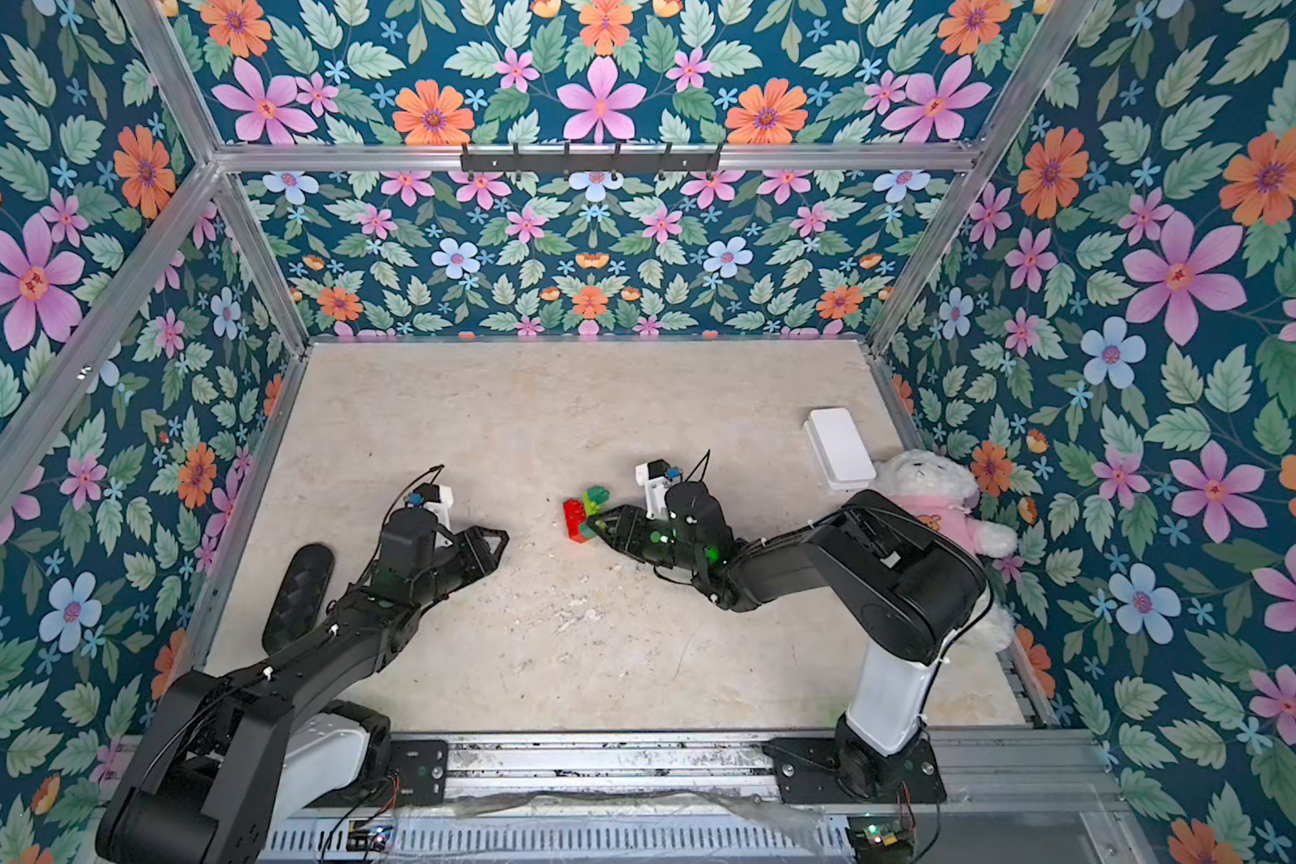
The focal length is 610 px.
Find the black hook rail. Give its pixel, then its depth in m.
(566, 161), 0.945 m
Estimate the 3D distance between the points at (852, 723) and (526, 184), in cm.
86.4
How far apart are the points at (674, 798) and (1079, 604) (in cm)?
59.0
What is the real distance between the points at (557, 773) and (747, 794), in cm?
23.2
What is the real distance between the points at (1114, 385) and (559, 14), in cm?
84.5
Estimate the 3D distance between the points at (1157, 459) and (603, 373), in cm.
77.4
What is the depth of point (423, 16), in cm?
80.4
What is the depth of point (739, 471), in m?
1.036
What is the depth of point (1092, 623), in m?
0.784
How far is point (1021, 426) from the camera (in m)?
0.901
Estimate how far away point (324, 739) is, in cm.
59.2
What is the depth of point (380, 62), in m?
0.844
